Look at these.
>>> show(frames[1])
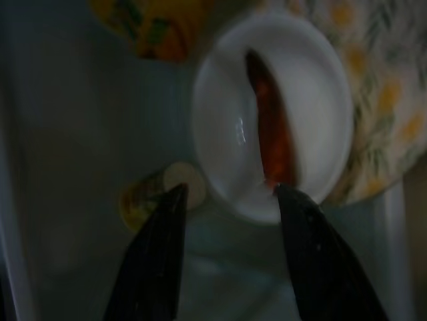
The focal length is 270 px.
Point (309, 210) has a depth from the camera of 85mm.
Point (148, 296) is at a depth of 66mm.
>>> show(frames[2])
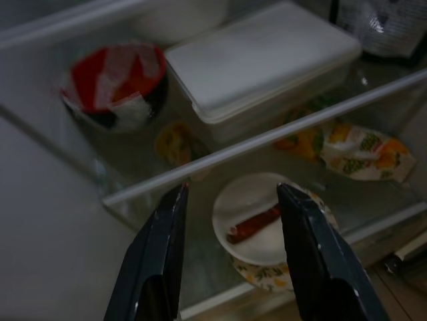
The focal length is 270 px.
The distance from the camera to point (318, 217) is 81mm.
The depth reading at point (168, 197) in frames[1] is 99mm.
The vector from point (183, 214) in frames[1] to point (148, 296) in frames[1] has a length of 36mm.
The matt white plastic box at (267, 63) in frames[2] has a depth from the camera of 239mm.
